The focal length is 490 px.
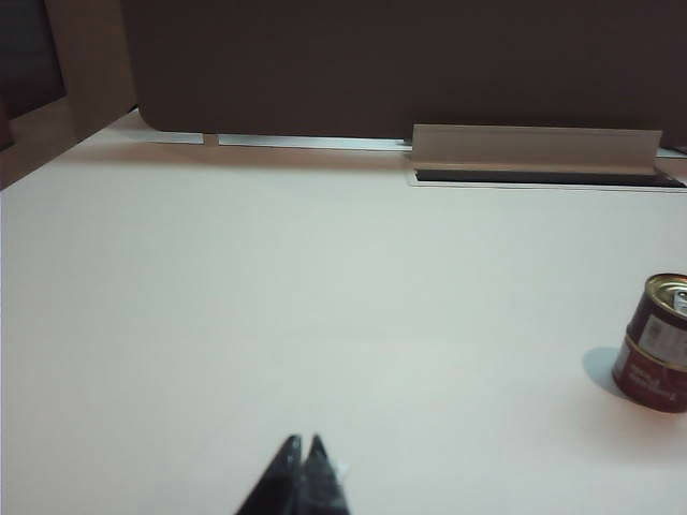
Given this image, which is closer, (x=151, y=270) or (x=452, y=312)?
(x=452, y=312)

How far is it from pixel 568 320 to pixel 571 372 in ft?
0.217

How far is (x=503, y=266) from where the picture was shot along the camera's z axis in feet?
1.548

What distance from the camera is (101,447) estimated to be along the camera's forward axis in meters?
0.280

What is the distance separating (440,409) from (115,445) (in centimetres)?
19.5

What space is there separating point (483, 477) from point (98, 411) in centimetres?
23.4

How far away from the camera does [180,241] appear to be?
1.644 ft

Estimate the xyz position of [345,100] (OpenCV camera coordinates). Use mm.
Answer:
(-12, -241, 742)

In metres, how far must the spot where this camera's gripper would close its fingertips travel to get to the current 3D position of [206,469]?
0.204

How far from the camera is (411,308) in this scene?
0.408 m

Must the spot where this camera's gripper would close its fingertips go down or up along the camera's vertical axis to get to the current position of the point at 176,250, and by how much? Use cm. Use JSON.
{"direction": "up", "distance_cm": 4.6}

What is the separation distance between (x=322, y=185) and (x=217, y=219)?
0.160 meters

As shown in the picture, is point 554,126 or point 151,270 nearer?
point 151,270

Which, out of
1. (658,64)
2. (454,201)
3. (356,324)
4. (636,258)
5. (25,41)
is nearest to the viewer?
(356,324)

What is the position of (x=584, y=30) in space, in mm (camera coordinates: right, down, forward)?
(321, -316, 678)

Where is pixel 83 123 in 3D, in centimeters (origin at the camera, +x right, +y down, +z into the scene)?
(-68.2, -34.2, 124.0)

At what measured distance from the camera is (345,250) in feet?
1.619

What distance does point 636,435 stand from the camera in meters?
0.297

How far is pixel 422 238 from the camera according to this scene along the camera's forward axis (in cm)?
52.2

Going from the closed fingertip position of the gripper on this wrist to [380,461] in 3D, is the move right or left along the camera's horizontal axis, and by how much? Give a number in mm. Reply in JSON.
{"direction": "right", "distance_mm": 25}

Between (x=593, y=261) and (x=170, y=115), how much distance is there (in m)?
0.639

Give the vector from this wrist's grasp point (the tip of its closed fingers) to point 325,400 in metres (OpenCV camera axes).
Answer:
(-0.008, 0.054, 0.221)

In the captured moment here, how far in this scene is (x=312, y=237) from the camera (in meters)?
0.516

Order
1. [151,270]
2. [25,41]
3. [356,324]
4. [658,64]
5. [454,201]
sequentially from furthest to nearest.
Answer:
1. [25,41]
2. [658,64]
3. [454,201]
4. [151,270]
5. [356,324]

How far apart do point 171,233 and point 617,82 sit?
0.653 metres

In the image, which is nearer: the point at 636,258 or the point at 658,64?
the point at 636,258

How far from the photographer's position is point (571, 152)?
739mm
